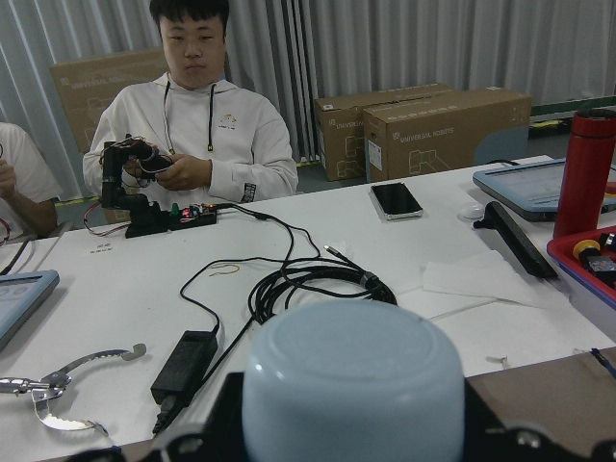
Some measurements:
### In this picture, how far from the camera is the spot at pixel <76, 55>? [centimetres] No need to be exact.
I'd estimate 277 centimetres.

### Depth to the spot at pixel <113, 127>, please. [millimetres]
It's roughly 1306 millimetres from the lens.

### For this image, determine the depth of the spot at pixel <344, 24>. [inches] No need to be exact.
It's about 116 inches away.

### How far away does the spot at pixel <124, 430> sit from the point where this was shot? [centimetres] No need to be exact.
That's 53 centimetres.

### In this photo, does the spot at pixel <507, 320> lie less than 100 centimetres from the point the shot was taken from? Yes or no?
yes

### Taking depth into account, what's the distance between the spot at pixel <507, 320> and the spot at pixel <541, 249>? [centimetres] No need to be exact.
approx 20 centimetres

